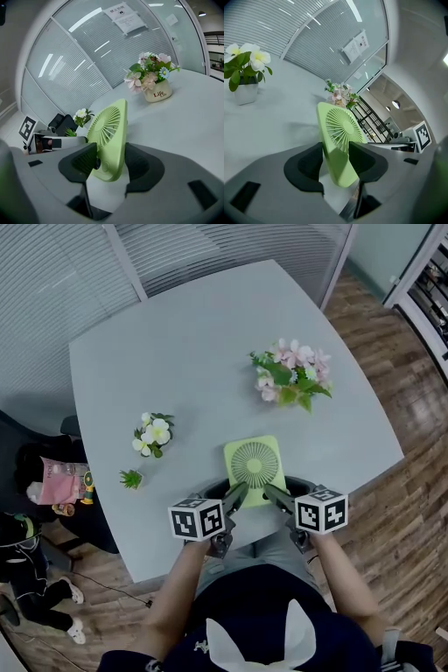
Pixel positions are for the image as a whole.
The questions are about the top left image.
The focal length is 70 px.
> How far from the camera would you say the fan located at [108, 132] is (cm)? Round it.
12 cm.
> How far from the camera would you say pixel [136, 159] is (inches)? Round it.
3 in.
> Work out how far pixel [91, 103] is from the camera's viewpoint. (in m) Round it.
1.02 m.
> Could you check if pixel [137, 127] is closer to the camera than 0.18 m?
No.
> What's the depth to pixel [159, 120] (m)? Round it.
0.19 m.
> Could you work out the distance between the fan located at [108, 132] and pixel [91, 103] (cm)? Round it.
97 cm.
